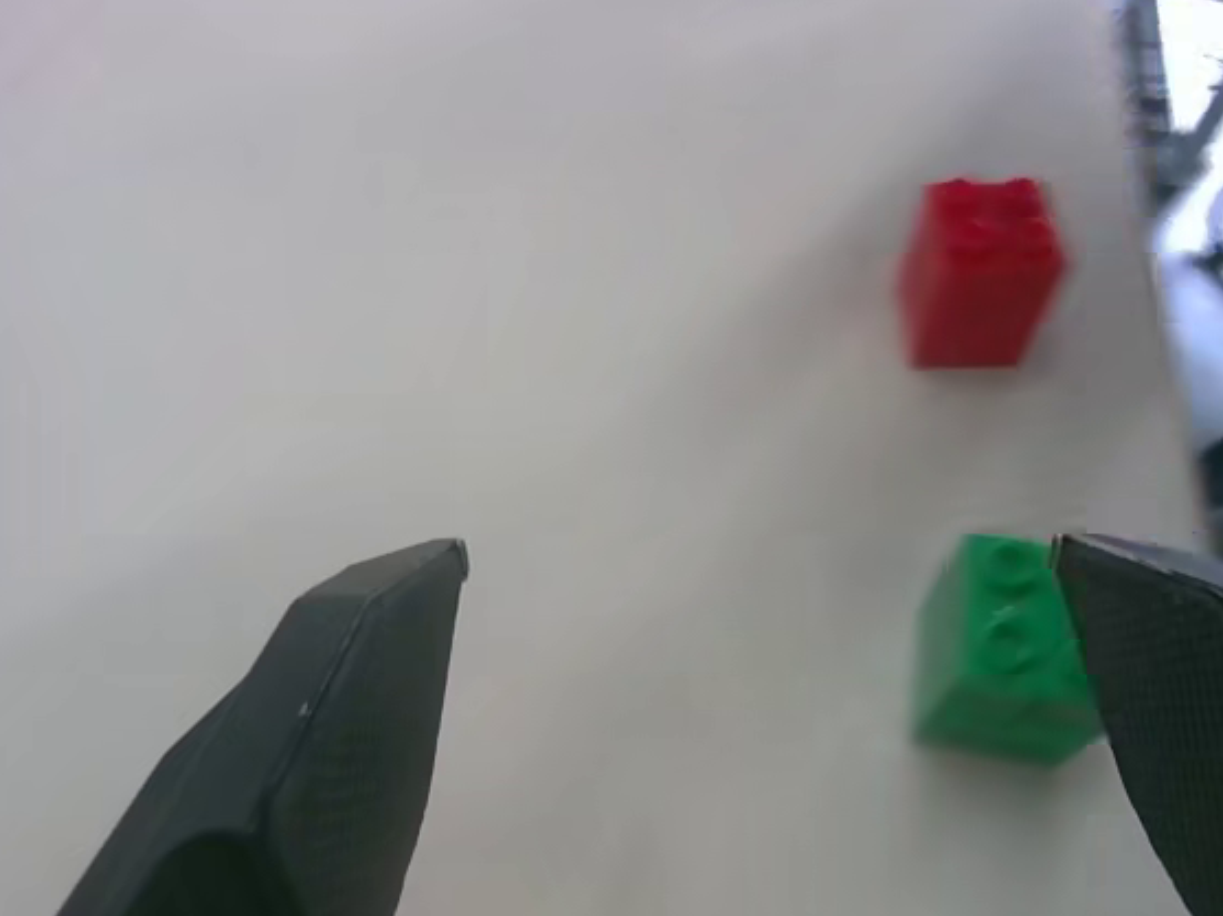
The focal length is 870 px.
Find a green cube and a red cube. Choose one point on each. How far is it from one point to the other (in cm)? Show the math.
Green cube: pixel (1000, 679), depth ≈ 14.5 cm
Red cube: pixel (984, 262), depth ≈ 20.0 cm
Offset across the image ≈ 8.7 cm
Depth offset = 20.0 - 14.5 = 5.5 cm
Total distance = √(offset across the image² + depth offset²) = √(8.7² + 5.5²) = 10.3 cm
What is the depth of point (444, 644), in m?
0.09
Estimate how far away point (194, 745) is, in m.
0.06
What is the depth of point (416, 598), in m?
0.08
